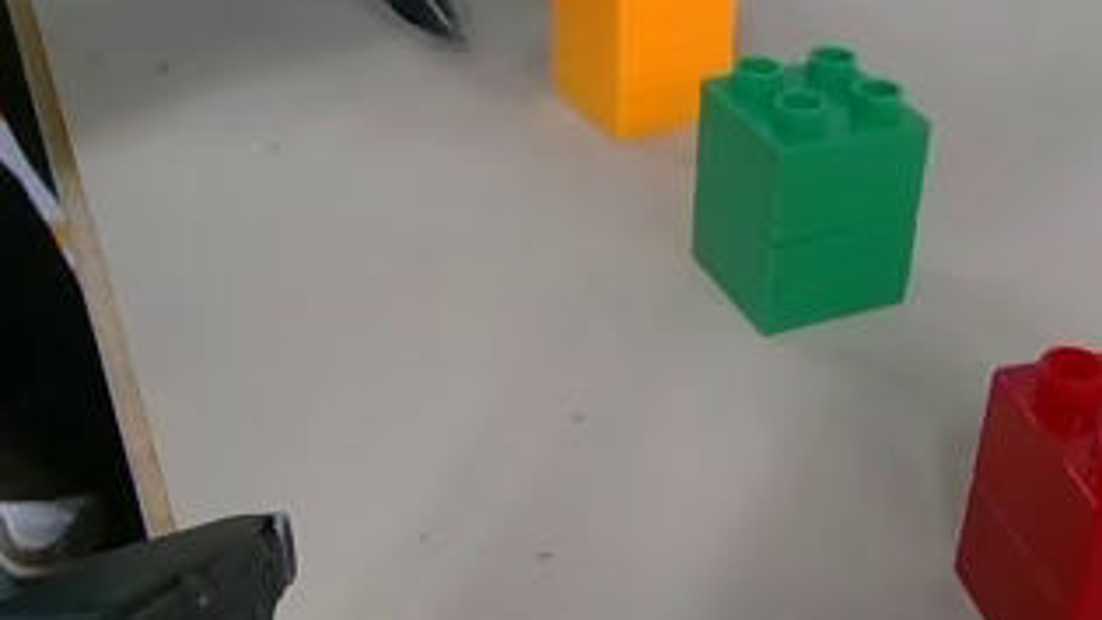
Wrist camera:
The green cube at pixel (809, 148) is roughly 0.043m across.
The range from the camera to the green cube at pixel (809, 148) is 0.238m.
